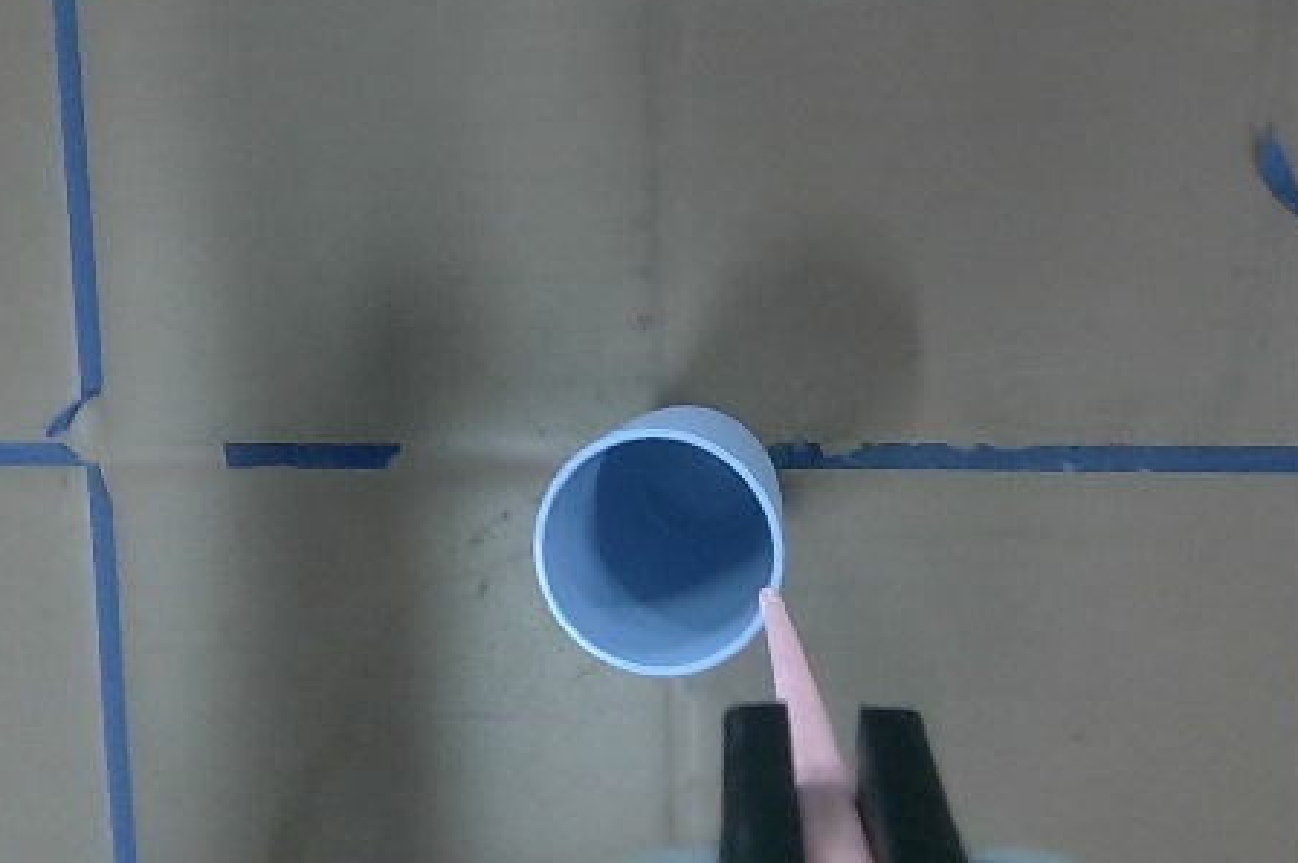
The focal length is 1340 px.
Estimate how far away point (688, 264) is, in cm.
51.2
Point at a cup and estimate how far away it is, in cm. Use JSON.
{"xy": [662, 525], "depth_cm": 52.0}
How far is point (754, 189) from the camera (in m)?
0.506
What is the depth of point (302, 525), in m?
0.542
